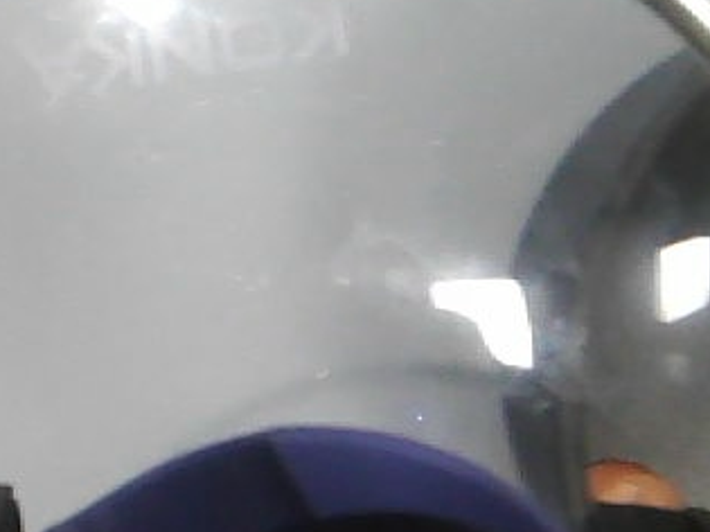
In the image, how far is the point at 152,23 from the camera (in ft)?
0.90

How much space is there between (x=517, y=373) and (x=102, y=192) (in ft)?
0.37

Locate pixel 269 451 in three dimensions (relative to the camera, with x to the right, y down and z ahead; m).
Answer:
(-0.007, 0.014, 0.084)

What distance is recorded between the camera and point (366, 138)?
0.28 meters

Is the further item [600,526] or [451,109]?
[451,109]

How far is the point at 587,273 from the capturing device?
0.840 feet

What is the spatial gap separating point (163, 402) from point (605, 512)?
18.4 centimetres

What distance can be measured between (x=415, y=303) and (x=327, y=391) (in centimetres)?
3.2

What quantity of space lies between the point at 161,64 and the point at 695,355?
0.480 ft

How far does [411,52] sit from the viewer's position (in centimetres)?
27.9

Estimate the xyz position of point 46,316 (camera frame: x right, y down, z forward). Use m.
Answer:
(-0.078, 0.013, 0.275)

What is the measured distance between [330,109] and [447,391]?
3.05 inches

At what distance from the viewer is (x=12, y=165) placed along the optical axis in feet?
0.90

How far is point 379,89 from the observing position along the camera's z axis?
27.9 cm

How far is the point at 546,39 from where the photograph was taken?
28.2 centimetres

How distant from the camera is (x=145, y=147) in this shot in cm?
27.6

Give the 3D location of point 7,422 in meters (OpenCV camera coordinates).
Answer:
(-0.088, 0.040, 0.275)

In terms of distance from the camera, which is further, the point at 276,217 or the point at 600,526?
the point at 276,217

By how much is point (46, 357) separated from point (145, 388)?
2.6 cm

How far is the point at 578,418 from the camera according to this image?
262 mm

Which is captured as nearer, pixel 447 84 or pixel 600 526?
pixel 600 526
